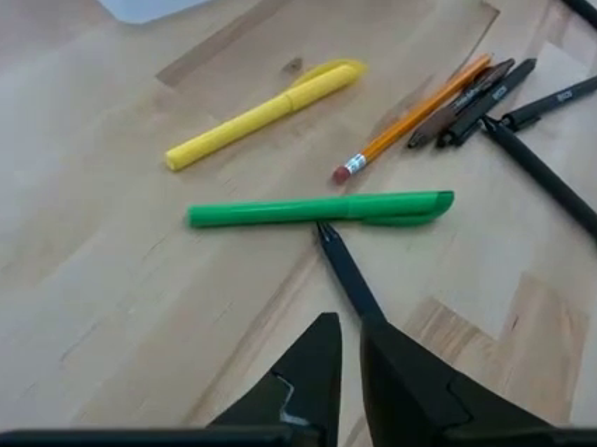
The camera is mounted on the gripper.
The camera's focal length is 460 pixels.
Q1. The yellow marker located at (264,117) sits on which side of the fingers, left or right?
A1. left

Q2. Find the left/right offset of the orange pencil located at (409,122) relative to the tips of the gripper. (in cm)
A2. right 4.9

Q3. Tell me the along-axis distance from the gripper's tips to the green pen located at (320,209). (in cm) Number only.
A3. 11.3

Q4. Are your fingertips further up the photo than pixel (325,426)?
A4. yes

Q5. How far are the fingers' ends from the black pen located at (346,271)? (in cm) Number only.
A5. 9.7

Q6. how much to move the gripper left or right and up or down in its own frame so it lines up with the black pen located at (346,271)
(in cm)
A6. right 0.7; down 2.1

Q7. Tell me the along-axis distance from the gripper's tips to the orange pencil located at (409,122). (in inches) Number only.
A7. 7.2

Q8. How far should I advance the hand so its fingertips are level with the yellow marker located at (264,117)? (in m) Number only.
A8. 0.149

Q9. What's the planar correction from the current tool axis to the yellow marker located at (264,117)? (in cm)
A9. left 3.4; up 4.3

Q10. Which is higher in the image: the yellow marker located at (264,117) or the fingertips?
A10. the yellow marker located at (264,117)

